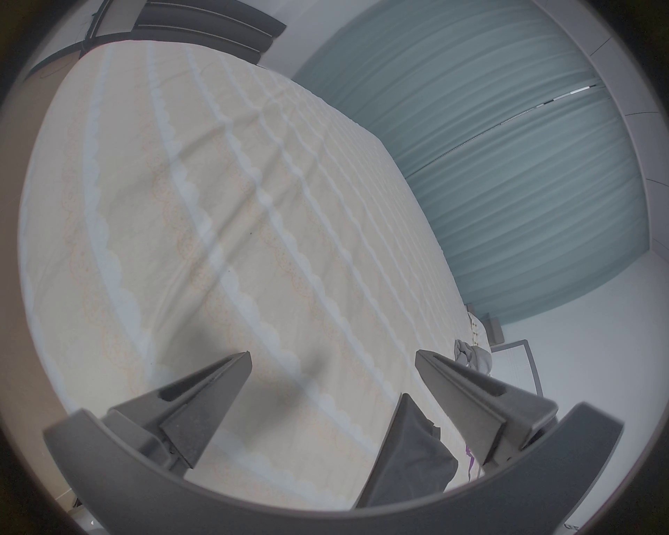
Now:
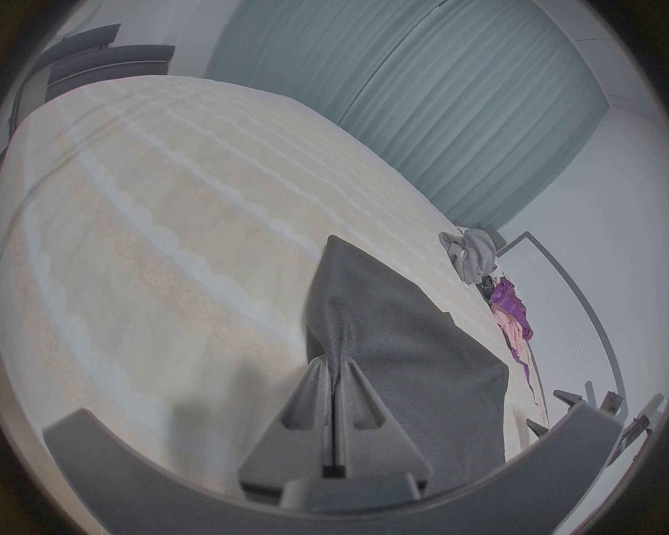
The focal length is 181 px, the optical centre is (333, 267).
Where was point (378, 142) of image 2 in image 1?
[435, 209]
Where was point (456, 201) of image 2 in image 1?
[477, 288]
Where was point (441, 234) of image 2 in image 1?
[457, 341]
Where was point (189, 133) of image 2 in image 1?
[335, 255]
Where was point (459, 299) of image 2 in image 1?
hidden
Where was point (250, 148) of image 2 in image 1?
[373, 281]
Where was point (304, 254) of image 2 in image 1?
[393, 404]
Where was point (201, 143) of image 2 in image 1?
[346, 279]
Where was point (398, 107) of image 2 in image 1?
[466, 185]
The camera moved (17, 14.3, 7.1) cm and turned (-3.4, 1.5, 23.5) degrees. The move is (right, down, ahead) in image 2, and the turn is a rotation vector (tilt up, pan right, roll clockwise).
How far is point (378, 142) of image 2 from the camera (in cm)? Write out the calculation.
In image 1: (435, 209)
Lens distortion: too large to triangulate
Depth by eye ≈ 124.0 cm
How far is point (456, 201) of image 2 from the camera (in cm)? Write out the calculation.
In image 1: (477, 288)
Lens distortion: too large to triangulate
Depth by eye ≈ 135.8 cm
